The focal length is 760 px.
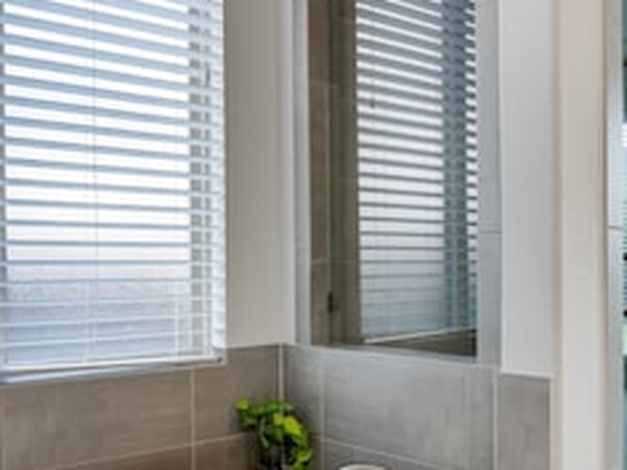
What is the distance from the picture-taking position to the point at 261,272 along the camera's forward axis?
8.16 feet

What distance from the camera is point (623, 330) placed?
1.88 meters

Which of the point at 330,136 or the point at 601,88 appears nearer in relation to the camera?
the point at 601,88

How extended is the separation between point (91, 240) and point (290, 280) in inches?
26.1

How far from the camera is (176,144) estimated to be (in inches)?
92.5

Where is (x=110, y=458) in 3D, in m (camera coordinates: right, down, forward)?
(-0.58, 0.64, 2.12)

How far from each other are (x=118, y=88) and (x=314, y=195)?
2.25 feet

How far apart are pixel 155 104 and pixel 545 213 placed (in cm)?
122

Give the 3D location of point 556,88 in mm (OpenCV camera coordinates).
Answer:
(542, -322, 1712)

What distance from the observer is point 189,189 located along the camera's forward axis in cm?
238

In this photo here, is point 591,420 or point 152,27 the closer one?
point 591,420

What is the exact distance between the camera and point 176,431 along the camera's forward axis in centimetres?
226

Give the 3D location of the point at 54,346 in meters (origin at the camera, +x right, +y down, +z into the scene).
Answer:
(-0.72, 0.32, 2.10)

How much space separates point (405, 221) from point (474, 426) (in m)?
0.72

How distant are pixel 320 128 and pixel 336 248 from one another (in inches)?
15.4

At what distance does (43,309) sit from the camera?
6.84 feet

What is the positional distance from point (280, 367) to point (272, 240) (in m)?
0.42

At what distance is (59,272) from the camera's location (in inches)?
83.4

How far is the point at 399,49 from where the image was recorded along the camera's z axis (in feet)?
7.90

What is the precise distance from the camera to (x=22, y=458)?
1967mm

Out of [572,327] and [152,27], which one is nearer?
[572,327]
